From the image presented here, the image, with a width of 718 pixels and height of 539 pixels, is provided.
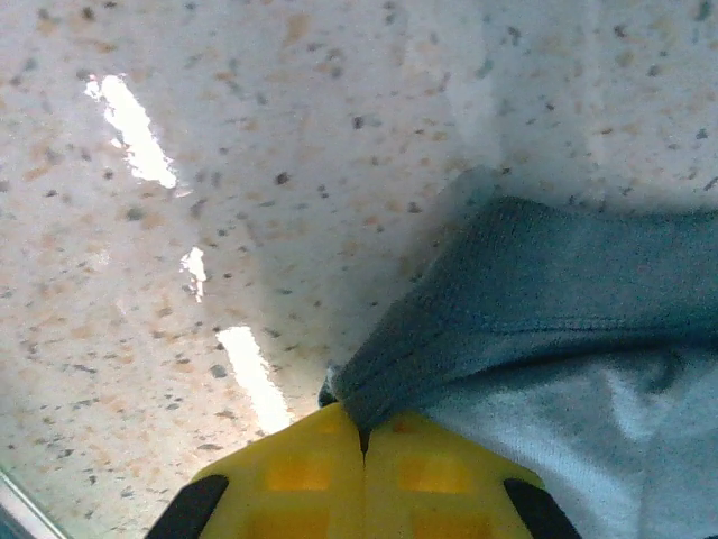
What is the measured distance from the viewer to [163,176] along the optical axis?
0.08 metres

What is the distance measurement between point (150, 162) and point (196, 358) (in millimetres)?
43

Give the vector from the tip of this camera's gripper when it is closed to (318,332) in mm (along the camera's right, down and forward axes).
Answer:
(-10, -20, 3)

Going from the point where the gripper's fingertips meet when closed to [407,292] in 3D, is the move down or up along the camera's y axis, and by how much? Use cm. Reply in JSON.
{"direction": "up", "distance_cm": 2.9}

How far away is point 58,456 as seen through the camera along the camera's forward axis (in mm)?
104

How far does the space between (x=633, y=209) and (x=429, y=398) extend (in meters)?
0.06

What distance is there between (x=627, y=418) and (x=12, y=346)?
138 millimetres

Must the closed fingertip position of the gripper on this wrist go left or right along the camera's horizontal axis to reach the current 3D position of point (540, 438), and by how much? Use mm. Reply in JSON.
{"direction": "right", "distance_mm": 41}

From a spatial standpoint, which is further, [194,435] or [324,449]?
[194,435]

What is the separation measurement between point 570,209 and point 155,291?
8.6 centimetres

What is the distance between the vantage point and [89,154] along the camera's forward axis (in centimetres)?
7.6

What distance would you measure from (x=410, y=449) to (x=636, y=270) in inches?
2.48

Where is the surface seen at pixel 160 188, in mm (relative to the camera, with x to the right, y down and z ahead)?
(-36, -15, 80)

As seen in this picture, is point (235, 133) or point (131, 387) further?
point (131, 387)

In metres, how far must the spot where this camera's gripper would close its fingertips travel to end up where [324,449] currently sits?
0.02

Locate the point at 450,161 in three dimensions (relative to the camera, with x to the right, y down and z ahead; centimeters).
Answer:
(1.7, -2.0, 8.3)

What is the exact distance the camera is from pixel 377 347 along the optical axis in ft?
0.29

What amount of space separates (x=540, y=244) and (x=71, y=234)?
0.09 metres

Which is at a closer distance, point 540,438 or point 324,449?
point 324,449

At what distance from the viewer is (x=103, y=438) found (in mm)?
103

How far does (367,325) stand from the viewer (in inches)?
3.78

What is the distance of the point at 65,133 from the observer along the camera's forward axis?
0.07 meters

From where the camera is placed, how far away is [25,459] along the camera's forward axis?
0.10 metres

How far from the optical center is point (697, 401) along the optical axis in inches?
4.08

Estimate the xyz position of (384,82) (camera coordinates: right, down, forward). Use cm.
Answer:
(0.4, -3.2, 7.6)
